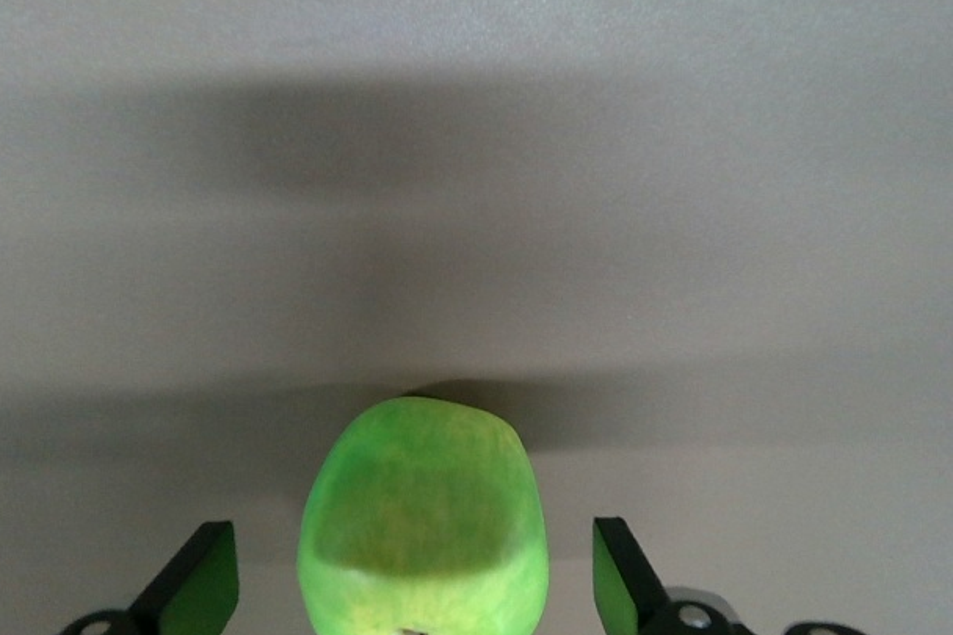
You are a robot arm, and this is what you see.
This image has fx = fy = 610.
the apple camera distance (mm) = 158
in-plane offset from the gripper's centerline to the apple (mm; count right and down as positive) = [3, 4]
